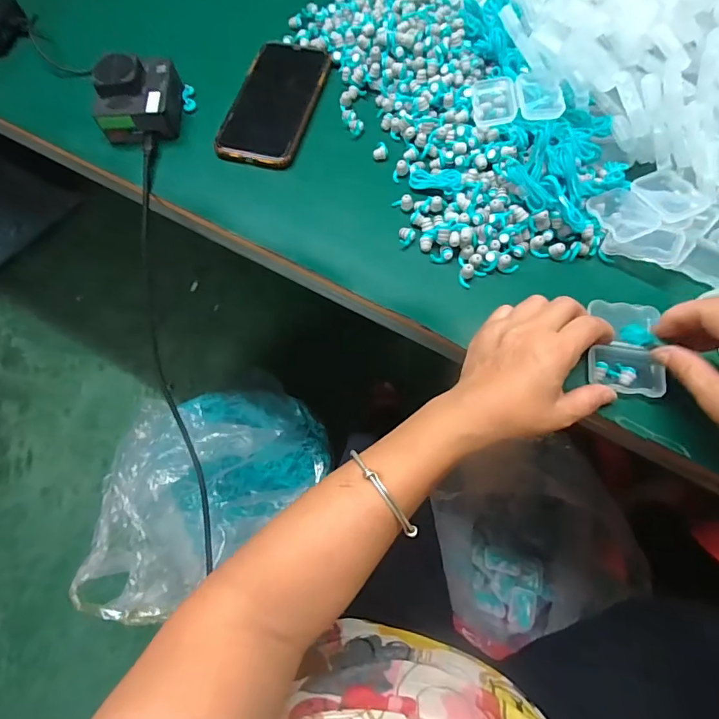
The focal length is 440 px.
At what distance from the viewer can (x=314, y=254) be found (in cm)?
39.6

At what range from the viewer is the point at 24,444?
103.1 centimetres

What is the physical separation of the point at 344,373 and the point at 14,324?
0.886m

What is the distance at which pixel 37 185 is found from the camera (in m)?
1.187

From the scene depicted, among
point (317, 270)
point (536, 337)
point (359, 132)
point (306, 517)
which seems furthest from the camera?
point (359, 132)

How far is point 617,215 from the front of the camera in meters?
0.387

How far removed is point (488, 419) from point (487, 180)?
0.737 feet

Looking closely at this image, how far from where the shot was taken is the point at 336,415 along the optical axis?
3.470 feet

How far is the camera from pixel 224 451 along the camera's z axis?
0.699m

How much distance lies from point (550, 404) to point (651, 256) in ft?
0.546

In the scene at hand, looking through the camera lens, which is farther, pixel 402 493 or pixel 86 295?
pixel 86 295

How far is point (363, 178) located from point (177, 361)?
0.872 m

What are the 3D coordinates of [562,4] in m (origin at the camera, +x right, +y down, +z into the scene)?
(0.185, -0.322, 0.398)

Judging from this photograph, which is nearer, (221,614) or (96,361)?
(221,614)

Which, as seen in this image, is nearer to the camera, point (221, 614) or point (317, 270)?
point (221, 614)

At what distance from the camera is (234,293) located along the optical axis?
3.981 feet

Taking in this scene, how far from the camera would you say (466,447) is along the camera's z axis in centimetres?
29.3

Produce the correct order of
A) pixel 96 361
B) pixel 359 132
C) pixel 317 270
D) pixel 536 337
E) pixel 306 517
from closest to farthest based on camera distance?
pixel 306 517
pixel 536 337
pixel 317 270
pixel 359 132
pixel 96 361

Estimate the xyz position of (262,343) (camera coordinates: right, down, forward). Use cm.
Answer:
(-26.2, -4.4, 118.7)

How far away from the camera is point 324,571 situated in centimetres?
25.8

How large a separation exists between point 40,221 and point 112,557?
3.366 feet

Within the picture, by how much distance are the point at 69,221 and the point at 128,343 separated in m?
0.435

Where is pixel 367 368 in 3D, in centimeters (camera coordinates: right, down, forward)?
(1.9, 2.1, 105.9)
